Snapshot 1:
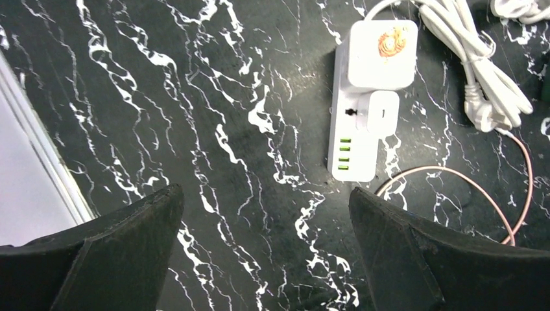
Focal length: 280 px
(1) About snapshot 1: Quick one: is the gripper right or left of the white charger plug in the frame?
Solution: left
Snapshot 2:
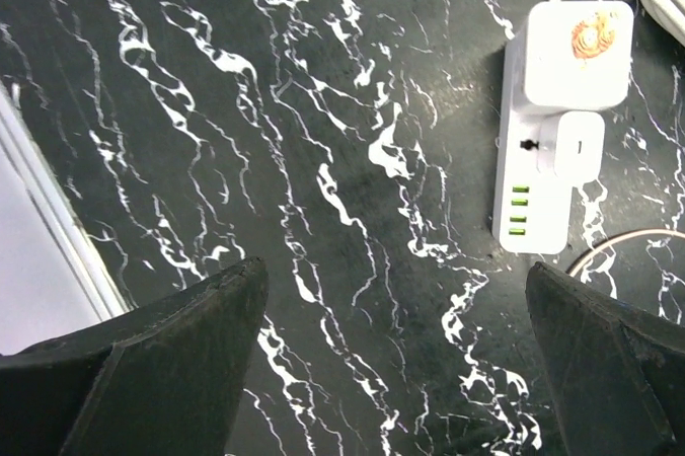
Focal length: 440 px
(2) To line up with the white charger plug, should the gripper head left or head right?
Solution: right
